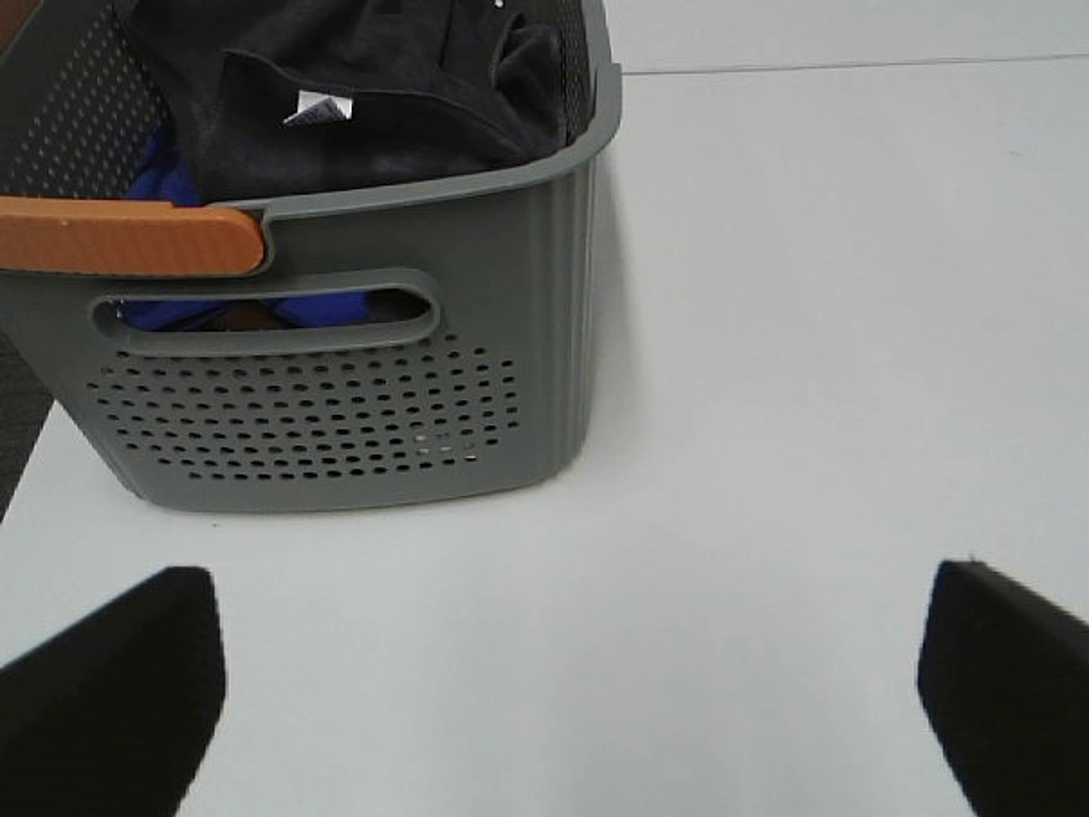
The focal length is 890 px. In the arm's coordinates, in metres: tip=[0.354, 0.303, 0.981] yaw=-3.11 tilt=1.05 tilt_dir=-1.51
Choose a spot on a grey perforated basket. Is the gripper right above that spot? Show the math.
Grey perforated basket: at (327, 406)
Going straight down, the gripper lands: below the image
Offset right in the image ≈ -0.103 m
Offset up in the image ≈ 0.173 m
Image right, in the arm's axes = (cos(yaw), sin(yaw)) = (cos(-3.11), sin(-3.11)) = (-1.000, -0.032)
Image up, in the arm's axes = (-sin(yaw), cos(yaw)) = (0.032, -1.000)
Move = offset right * image right + offset up * image up = -0.103 * (-1.000, -0.032) + 0.173 * (0.032, -1.000) = (0.109, -0.170) m
Goal = tip + move = (0.354, 0.303) + (0.109, -0.170) = (0.463, 0.133) m
Distance to move = sqrt(0.109^2 + (-0.170)^2) = 0.202 m
Lined up (within 0.02 m)? 0.202 >= 0.02, so no
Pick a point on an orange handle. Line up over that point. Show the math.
Orange handle: at (127, 237)
Going straight down, the gripper lands: below the image
Offset right in the image ≈ -0.140 m
Offset up in the image ≈ 0.162 m
Image right, in the arm's axes = (cos(yaw), sin(yaw)) = (cos(-3.11), sin(-3.11)) = (-1.000, -0.032)
Image up, in the arm's axes = (-sin(yaw), cos(yaw)) = (0.032, -1.000)
Move = offset right * image right + offset up * image up = -0.140 * (-1.000, -0.032) + 0.162 * (0.032, -1.000) = (0.145, -0.158) m
Goal = tip + move = (0.354, 0.303) + (0.145, -0.158) = (0.499, 0.145) m
Distance to move = sqrt(0.145^2 + (-0.158)^2) = 0.214 m
Lined up before the move (within 0.02 m)? 0.214 >= 0.02, so no
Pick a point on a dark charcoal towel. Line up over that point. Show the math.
Dark charcoal towel: at (352, 92)
Going straight down, the gripper lands: below the image
Offset right in the image ≈ -0.110 m
Offset up in the image ≈ 0.338 m
Image right, in the arm's axes = (cos(yaw), sin(yaw)) = (cos(-3.11), sin(-3.11)) = (-1.000, -0.032)
Image up, in the arm's axes = (-sin(yaw), cos(yaw)) = (0.032, -1.000)
Move = offset right * image right + offset up * image up = -0.110 * (-1.000, -0.032) + 0.338 * (0.032, -1.000) = (0.121, -0.334) m
Goal = tip + move = (0.354, 0.303) + (0.121, -0.334) = (0.475, -0.031) m
Distance to move = sqrt(0.121^2 + (-0.334)^2) = 0.355 m
Lined up before the move (within 0.02 m)? 0.355 >= 0.02, so no
